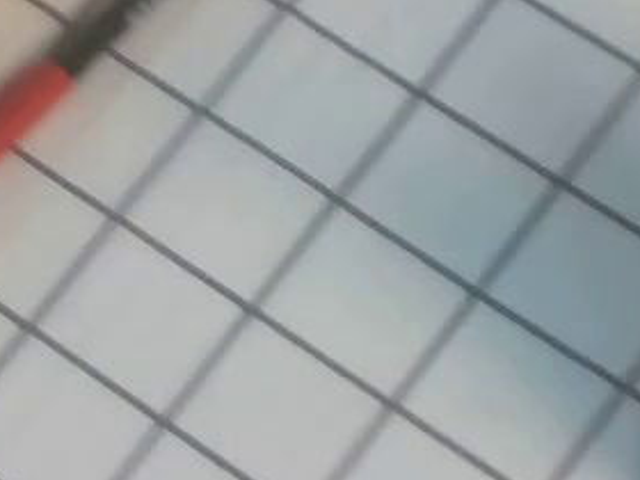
> How far does the camera sit from the spot at pixel (227, 83)?
(1) 40.5cm (2) 70.0cm
1
> I'd like the distance from the camera to the spot at pixel (149, 321).
(1) 76.3cm (2) 19.5cm (3) 38.5cm
3
> Can you measure the spot at pixel (21, 51) to the spot at pixel (387, 364)?
(1) 14.2cm (2) 8.0cm
1
> Less than 80cm between the lens and the spot at pixel (254, 85)?
(1) Yes (2) No
1
> The spot at pixel (94, 417): less than 85cm from camera?
(1) Yes (2) No
1
> Tell me the distance between the camera and the spot at pixel (506, 161).
(1) 8.7cm (2) 18.6cm (3) 39.7cm (4) 4.1cm
3
> the depth at the spot at pixel (387, 364)?
(1) 38.1cm (2) 24.3cm
1
> What's the camera depth reading for the spot at pixel (21, 51)?
(1) 40.7cm (2) 86.8cm
1
